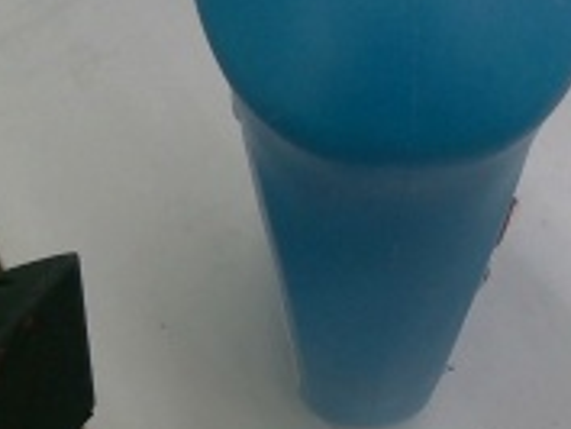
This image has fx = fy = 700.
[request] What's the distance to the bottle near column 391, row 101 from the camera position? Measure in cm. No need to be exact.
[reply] ~8 cm
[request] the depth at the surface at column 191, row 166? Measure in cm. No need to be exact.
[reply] ~26 cm
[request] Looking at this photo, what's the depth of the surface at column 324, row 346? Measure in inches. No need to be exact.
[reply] ~6 in
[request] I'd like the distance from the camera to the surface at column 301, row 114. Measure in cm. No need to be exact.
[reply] ~8 cm
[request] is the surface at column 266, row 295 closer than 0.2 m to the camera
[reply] No
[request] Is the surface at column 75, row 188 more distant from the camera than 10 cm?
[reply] Yes
